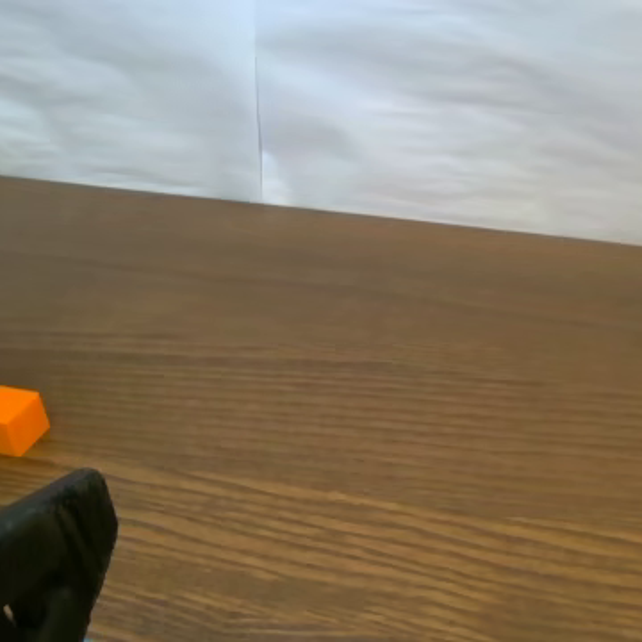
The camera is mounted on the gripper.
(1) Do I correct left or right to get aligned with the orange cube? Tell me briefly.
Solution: The side of the gripper that the orange cube is on is the left.
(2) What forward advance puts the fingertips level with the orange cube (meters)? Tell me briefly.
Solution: The gripper's remaining advance to be level with the orange cube is 0.147 m.
